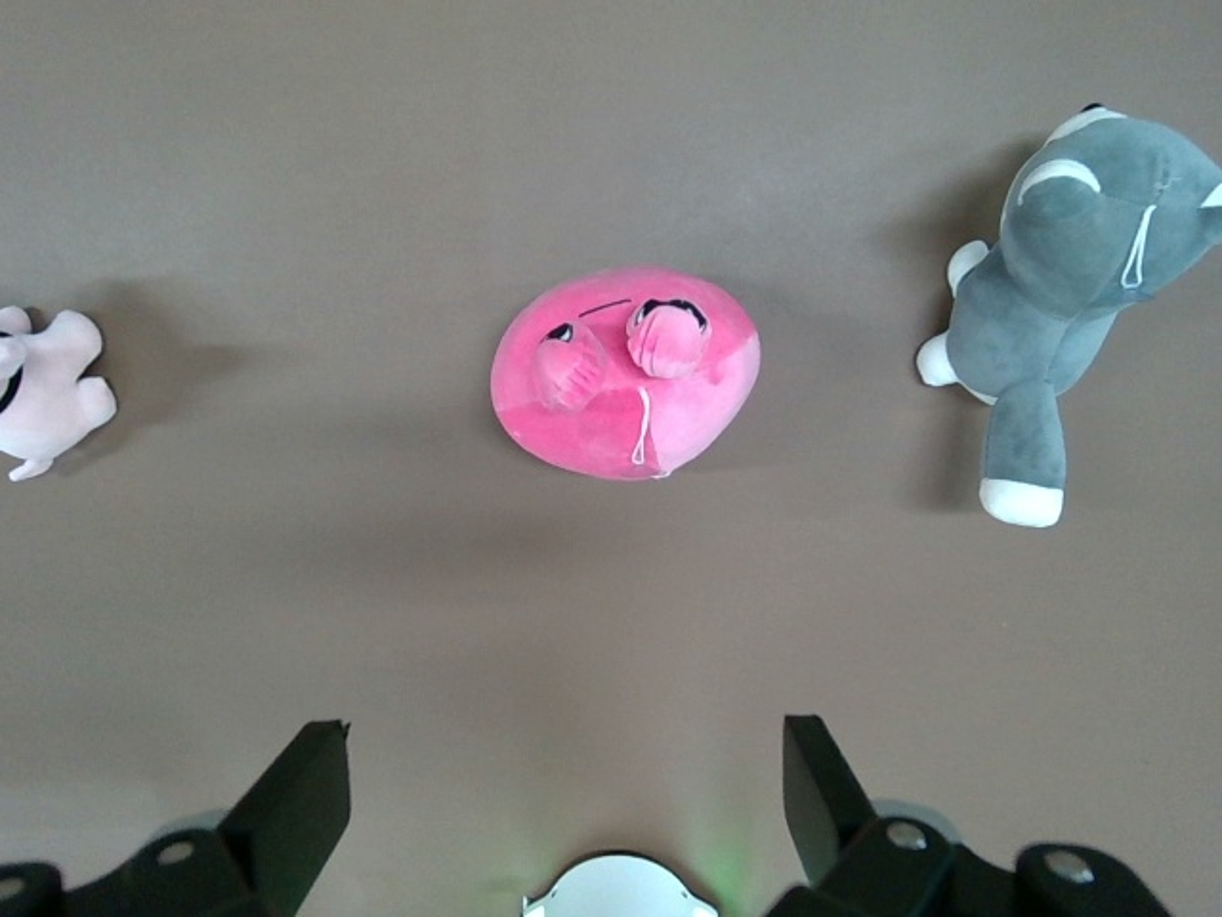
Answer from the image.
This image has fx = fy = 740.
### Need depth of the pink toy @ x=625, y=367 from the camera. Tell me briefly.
Seen from the camera, the pink toy @ x=625, y=367 lies at a depth of 448 millimetres.

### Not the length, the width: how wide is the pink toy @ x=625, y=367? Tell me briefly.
The span of the pink toy @ x=625, y=367 from edge to edge is 183 millimetres.

